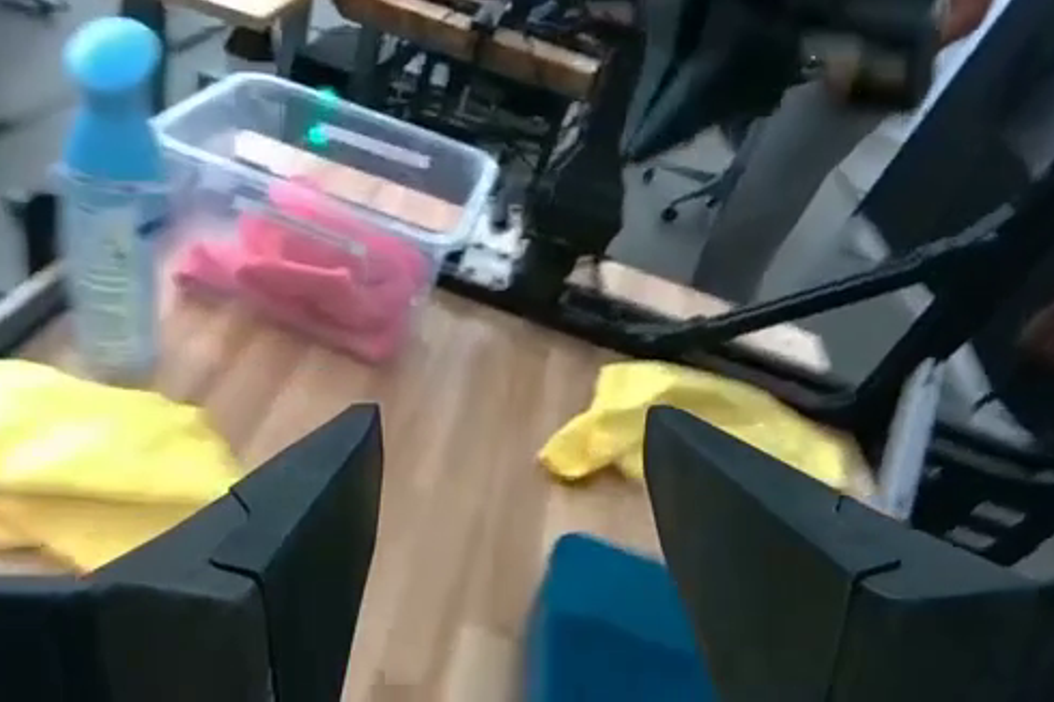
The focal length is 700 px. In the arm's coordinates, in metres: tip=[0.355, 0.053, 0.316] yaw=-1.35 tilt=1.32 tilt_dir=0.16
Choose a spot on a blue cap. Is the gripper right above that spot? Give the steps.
Blue cap: at (112, 52)
Going straight down, the gripper lands: below the image
Error right in the image ~ -0.197 m
Error up in the image ~ 0.330 m
Image right, in the arm's axes = (cos(yaw), sin(yaw)) = (cos(-1.35), sin(-1.35)) = (0.219, -0.976)
Image up, in the arm's axes = (-sin(yaw), cos(yaw)) = (0.976, 0.219)
Move = error right * image right + error up * image up = -0.197 * (0.219, -0.976) + 0.330 * (0.976, 0.219) = (0.279, 0.265) m
New position = tip + move = (0.355, 0.053) + (0.279, 0.265) = (0.634, 0.318) m
Length of the move = sqrt(0.279**2 + 0.265**2) = 0.385 m
Lined up (within 0.02 m)? 0.385 >= 0.02, so no
